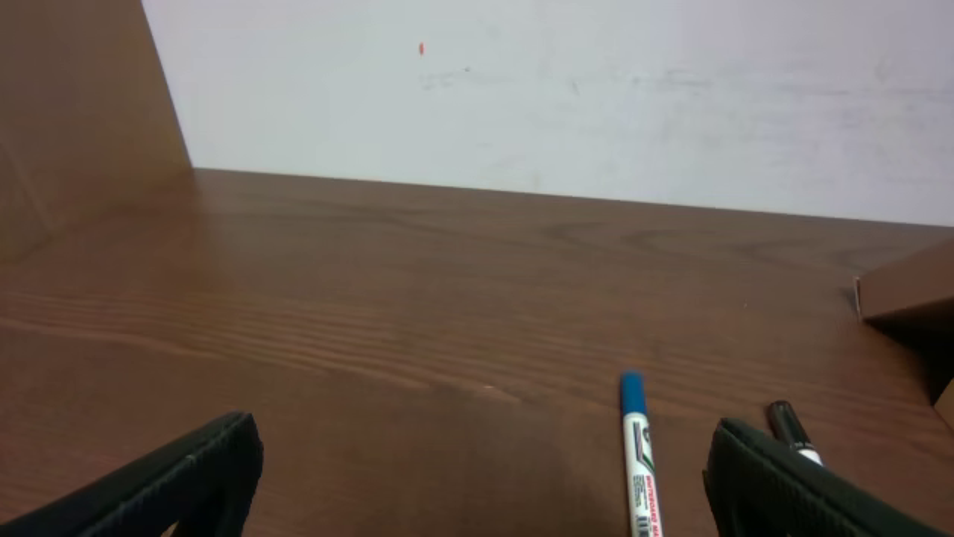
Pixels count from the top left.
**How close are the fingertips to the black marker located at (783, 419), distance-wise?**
Something like 28.4 centimeters.

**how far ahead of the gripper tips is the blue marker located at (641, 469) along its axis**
Approximately 11.7 centimeters.

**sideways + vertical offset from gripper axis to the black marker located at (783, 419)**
It's 18.9 centimeters right and 14.3 centimeters down.

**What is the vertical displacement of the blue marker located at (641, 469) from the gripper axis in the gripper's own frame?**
Approximately 14.1 centimeters down.

